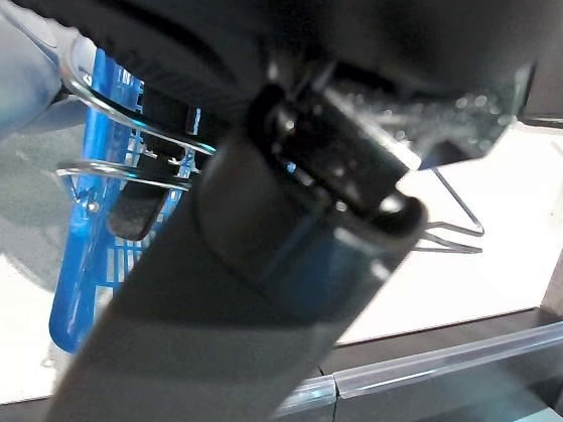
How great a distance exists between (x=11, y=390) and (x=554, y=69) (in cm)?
122.3

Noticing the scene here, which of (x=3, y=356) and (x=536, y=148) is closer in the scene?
(x=3, y=356)

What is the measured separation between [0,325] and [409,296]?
86.5cm

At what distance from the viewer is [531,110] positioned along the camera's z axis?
68.4 cm

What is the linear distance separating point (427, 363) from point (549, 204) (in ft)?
1.91

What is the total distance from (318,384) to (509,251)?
2.202 feet

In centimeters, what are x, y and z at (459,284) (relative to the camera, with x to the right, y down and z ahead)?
(49.7, 20.7, 83.5)

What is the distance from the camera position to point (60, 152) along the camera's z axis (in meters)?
0.47

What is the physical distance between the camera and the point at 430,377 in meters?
0.67

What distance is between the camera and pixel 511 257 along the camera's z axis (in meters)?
0.87

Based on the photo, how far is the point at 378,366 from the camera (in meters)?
0.68

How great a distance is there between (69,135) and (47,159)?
5.0 cm

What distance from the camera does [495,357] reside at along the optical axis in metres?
0.73

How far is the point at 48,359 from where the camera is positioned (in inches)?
21.35

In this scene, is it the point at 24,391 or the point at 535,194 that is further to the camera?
the point at 535,194

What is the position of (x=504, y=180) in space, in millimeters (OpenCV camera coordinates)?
(561, -75, 772)

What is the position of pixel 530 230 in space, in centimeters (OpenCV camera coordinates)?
(71.0, 5.6, 86.2)

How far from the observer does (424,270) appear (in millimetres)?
779

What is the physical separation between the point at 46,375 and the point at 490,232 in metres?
1.07

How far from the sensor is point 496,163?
0.75 meters

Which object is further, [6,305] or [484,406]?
[484,406]
